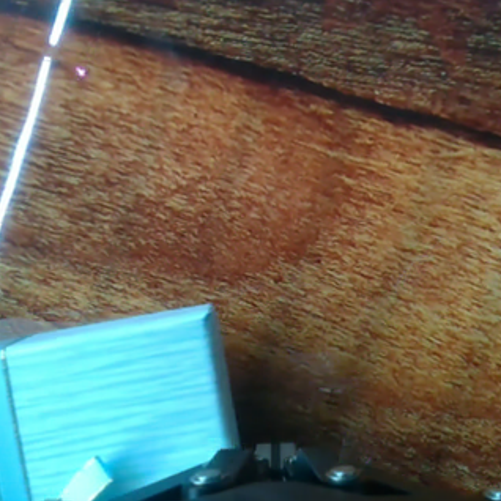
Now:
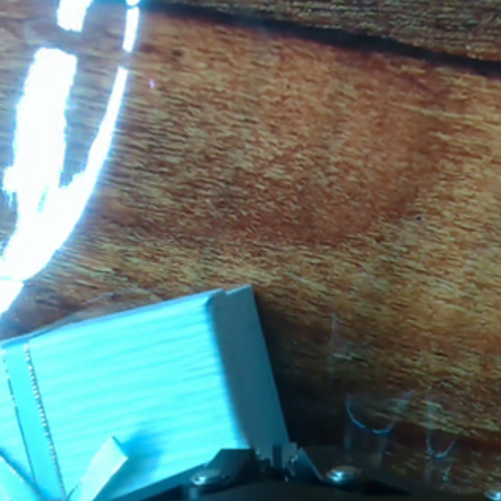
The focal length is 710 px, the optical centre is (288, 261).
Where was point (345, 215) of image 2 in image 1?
[245, 252]
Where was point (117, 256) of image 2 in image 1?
[7, 276]
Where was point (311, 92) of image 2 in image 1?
[218, 123]
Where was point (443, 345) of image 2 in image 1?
[334, 394]
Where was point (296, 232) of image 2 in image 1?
[194, 266]
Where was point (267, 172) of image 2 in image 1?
[168, 201]
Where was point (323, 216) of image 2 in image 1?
[223, 252]
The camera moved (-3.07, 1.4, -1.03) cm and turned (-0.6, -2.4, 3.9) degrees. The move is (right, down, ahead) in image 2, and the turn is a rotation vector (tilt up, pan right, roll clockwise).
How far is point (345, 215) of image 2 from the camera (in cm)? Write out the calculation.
Match in image 1: (245, 252)
Lens distortion: small
Corrected for the turn = (245, 252) rotated by (0.6, 2.4, -3.9) degrees = (274, 247)
Parallax in x = 274 - 345 = -71 px
Pixels from centre = 274 - 288 = -14 px
Depth = (focal length * move right - pixels from centre * move ahead) / parallax = (710 * (-3.07) - (-14) * (-1.03)) / (-71) = (-2179.7 - 14.42) / (-71) = -2194.12 / (-71) = 30.9 cm
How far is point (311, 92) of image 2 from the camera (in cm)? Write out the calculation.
Match in image 1: (218, 123)
Lens distortion: small
Corrected for the turn = (218, 123) rotated by (0.6, 2.4, -3.9) degrees = (238, 120)
Parallax in x = 238 - 311 = -73 px
Pixels from centre = 238 - 288 = -50 px
Depth = (focal length * move right - pixels from centre * move ahead) / parallax = (710 * (-3.07) - (-50) * (-1.03)) / (-73) = (-2179.7 - 51.5) / (-73) = -2231.2 / (-73) = 30.6 cm
